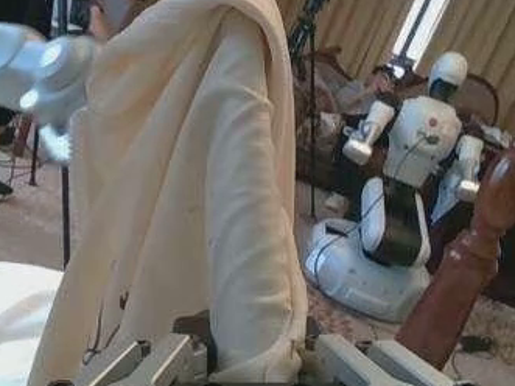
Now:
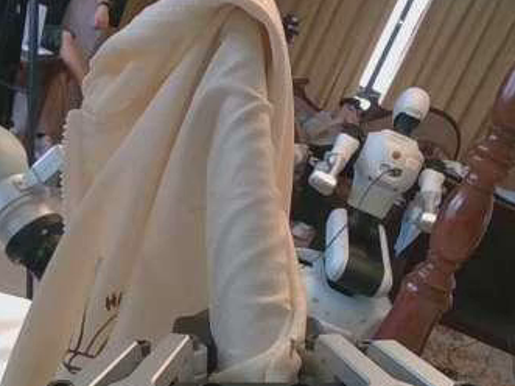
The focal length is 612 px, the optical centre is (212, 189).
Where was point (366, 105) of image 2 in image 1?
[400, 72]
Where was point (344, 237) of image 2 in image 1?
[380, 207]
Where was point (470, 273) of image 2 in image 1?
[510, 241]
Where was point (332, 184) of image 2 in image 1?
[366, 153]
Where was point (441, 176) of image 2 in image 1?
[479, 143]
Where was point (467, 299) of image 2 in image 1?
[507, 268]
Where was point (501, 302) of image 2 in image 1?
out of view
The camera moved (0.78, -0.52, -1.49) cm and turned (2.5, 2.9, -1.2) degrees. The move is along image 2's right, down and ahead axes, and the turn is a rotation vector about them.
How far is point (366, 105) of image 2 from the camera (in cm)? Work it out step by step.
Match in image 1: (400, 72)
Lens distortion: small
With the camera's turn undone = (400, 72) rotated by (-2.5, -2.9, 1.2) degrees = (367, 104)
Disparity in x = 367 − 366 = 1 px, too small to triangulate
Depth ≈ 493.9 cm
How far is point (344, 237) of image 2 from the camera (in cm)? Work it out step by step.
Match in image 1: (380, 207)
Lens distortion: small
With the camera's turn undone = (380, 207) rotated by (-2.5, -2.9, 1.2) degrees = (347, 237)
Disparity in x = 347 − 344 = 3 px, too small to triangulate
Depth ≈ 262.2 cm
